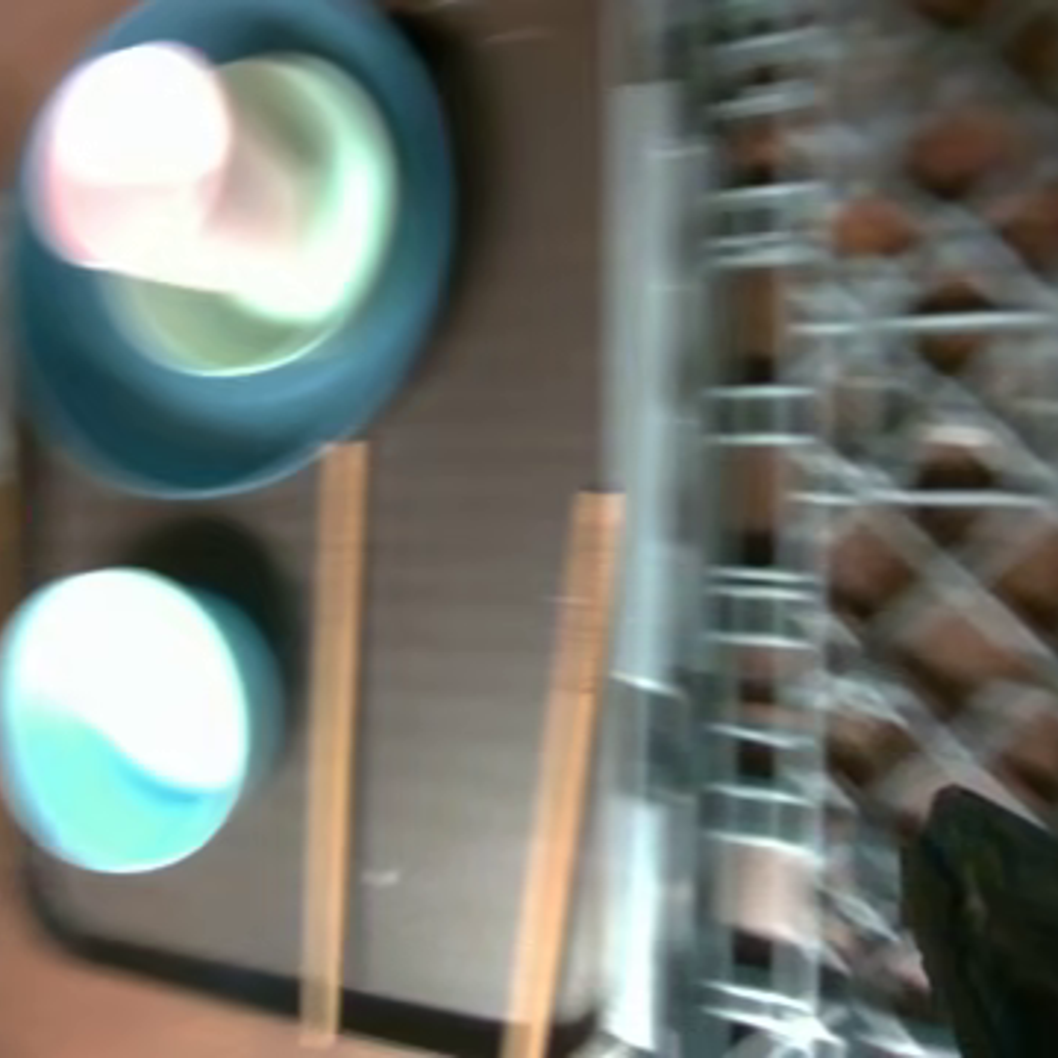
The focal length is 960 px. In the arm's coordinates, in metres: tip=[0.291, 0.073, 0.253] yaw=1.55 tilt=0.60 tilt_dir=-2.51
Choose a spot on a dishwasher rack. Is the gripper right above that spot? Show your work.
Dishwasher rack: pixel (1030, 218)
Spot straight below the gripper: (694, 666)
Gap right in the picture: about 0.095 m
Gap up in the picture: about 0.136 m
Picture right, in the arm's axes = (cos(yaw), sin(yaw)) = (cos(1.55), sin(1.55)) = (0.021, 1.000)
Picture up, in the arm's axes = (-sin(yaw), cos(yaw)) = (-1.000, 0.021)
Move = gap right * picture right + gap up * picture up = 0.095 * (0.021, 1.000) + 0.136 * (-1.000, 0.021) = (-0.134, 0.098) m
New position = tip + move = (0.291, 0.073) + (-0.134, 0.098) = (0.157, 0.171) m
Distance to move = sqrt((-0.134)^2 + 0.098^2) = 0.166 m
Lined up (within 0.02 m)? 0.166 >= 0.02, so no
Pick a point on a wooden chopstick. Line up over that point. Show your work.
Wooden chopstick: pixel (586, 615)
Spot straight below the gripper: (694, 666)
Gap right in the picture: about -0.046 m
Gap up in the picture: about 0.011 m
Picture right, in the arm's axes = (cos(yaw), sin(yaw)) = (cos(1.55), sin(1.55)) = (0.021, 1.000)
Picture up, in the arm's axes = (-sin(yaw), cos(yaw)) = (-1.000, 0.021)
Move = gap right * picture right + gap up * picture up = -0.046 * (0.021, 1.000) + 0.011 * (-1.000, 0.021) = (-0.012, -0.046) m
New position = tip + move = (0.291, 0.073) + (-0.012, -0.046) = (0.279, 0.027) m
Distance to move = sqrt((-0.012)^2 + (-0.046)^2) = 0.048 m
Lined up to begin with (within 0.02 m)? 0.048 >= 0.02, so no
